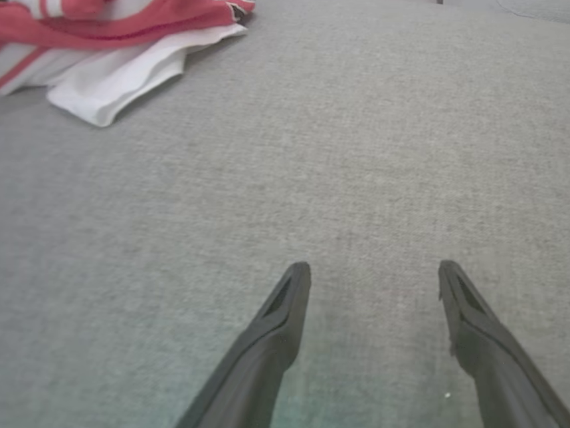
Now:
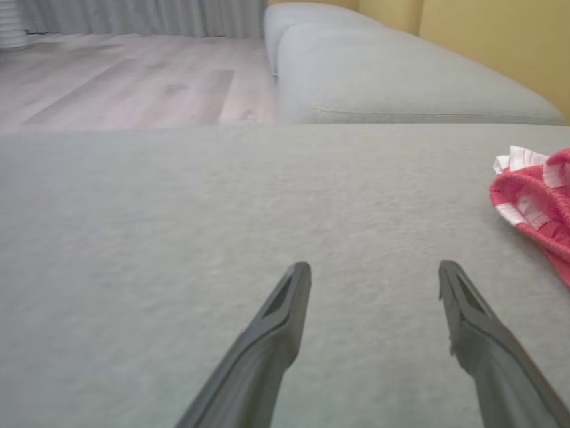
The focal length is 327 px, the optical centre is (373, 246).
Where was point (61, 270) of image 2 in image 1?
[362, 71]
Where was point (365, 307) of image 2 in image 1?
out of view
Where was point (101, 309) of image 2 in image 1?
[403, 102]
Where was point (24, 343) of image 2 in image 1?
[351, 109]
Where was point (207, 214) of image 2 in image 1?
[468, 58]
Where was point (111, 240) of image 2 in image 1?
[393, 60]
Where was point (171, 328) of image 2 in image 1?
[464, 126]
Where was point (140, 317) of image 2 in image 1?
[437, 114]
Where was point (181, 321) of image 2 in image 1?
[471, 124]
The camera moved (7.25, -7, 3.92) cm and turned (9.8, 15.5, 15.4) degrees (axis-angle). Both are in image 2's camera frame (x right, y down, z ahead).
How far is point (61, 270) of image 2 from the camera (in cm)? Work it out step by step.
Same point in image 1: (362, 71)
Lens distortion: too large to triangulate
Estimated depth ≈ 15.5 cm
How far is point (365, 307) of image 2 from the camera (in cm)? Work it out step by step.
Same point in image 1: out of view, so can't triangulate
Estimated depth ≈ 15.5 cm
